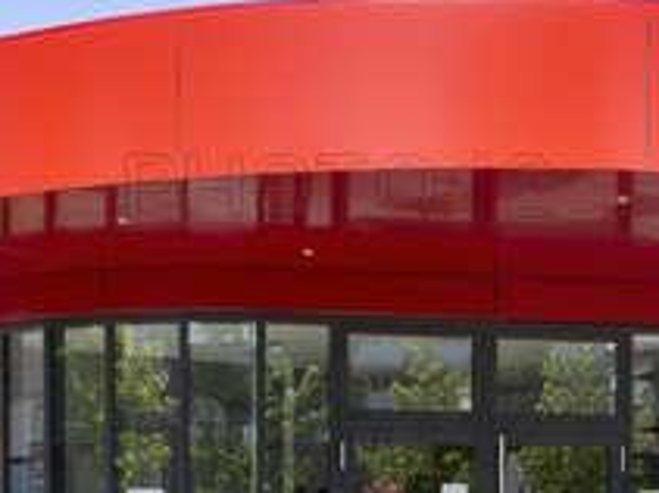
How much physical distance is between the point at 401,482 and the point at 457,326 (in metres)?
1.11

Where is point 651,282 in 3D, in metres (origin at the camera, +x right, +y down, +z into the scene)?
(2.21, 0.25, 13.31)

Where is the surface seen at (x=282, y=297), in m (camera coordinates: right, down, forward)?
(-0.30, 0.33, 12.70)

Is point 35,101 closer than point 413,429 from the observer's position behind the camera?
Yes

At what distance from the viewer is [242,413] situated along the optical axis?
12683 millimetres

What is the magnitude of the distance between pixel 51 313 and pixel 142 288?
30.8 inches

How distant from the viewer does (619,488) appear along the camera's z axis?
1316 centimetres

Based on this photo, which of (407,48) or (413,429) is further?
(413,429)

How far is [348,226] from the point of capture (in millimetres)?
11048

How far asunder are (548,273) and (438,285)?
0.75 metres

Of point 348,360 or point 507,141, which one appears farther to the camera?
point 348,360

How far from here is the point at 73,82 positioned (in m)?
9.74

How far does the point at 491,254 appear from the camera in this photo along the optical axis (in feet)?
40.8

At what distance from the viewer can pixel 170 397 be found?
41.7 ft

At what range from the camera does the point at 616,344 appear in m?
13.3

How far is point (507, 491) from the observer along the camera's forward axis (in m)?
12.9

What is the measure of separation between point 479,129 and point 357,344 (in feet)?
12.9

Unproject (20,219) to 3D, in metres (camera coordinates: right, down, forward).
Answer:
(-1.70, -0.15, 10.84)

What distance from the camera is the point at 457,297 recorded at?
13.0 m

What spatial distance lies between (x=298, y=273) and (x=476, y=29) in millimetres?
3837

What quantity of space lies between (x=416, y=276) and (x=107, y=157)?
12.3 feet
